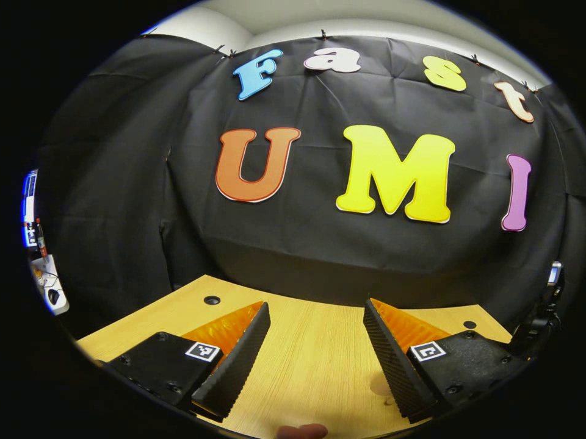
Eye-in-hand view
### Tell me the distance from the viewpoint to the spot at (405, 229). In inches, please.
21 inches

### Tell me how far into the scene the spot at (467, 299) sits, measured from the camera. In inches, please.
18 inches

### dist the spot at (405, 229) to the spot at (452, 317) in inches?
17 inches

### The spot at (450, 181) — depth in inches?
18 inches

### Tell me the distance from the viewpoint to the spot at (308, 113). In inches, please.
23 inches

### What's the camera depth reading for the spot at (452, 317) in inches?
17 inches

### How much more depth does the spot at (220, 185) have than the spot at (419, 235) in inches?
6 inches

